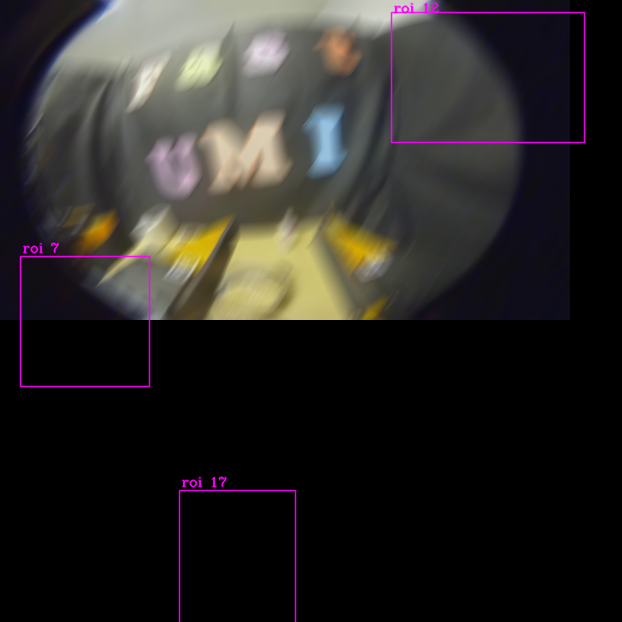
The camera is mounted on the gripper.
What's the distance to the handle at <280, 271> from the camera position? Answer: 45.8 centimeters
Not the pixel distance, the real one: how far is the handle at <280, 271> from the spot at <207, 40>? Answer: 129.4 centimeters
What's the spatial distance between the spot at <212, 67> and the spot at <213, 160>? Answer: 54.3 centimeters
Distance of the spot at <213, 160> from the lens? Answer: 73.3 centimeters
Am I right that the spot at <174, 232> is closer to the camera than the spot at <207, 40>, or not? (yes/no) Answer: No
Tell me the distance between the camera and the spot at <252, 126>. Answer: 73.9 centimeters
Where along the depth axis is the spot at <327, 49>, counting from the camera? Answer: 71.4 centimeters
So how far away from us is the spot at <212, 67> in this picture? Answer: 65.7 centimeters
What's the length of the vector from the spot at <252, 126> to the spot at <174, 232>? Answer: 85.8 centimeters
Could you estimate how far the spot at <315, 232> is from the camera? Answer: 77.5 centimeters
